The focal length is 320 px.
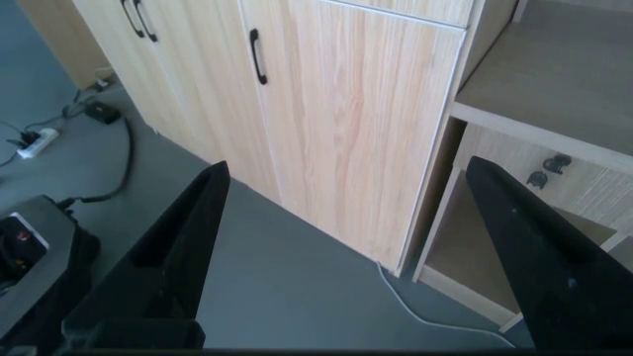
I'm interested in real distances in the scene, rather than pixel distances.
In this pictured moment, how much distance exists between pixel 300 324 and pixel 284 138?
53.6 centimetres

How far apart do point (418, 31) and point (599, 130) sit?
0.934 ft

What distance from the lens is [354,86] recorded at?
1.930ft

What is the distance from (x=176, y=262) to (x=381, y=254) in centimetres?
88.5

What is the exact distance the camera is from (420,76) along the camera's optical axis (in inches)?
19.89

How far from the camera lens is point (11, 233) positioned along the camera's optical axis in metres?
1.042

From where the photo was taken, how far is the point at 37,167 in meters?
1.408

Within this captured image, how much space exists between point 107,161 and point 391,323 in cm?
131.3

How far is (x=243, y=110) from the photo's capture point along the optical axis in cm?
84.3

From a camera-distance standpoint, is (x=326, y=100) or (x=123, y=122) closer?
(x=326, y=100)

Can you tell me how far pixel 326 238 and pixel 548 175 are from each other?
27.89 inches

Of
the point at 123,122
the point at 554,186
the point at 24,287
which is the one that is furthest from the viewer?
the point at 123,122

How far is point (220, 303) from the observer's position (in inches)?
38.89

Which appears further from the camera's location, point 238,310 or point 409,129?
point 238,310

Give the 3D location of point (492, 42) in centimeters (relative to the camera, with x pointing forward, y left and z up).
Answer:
(57.5, -31.0, 25.4)

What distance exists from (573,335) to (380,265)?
982mm

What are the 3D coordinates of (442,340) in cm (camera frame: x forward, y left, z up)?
(89.3, -34.4, -43.4)

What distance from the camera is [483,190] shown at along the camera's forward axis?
118mm

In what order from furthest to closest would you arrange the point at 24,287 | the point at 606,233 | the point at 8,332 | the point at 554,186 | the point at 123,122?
the point at 123,122 → the point at 24,287 → the point at 8,332 → the point at 606,233 → the point at 554,186

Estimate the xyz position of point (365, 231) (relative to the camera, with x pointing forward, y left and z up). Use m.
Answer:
(0.891, -0.130, -0.132)

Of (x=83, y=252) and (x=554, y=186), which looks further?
(x=83, y=252)

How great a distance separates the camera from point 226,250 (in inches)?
43.08

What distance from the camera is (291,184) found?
954 mm
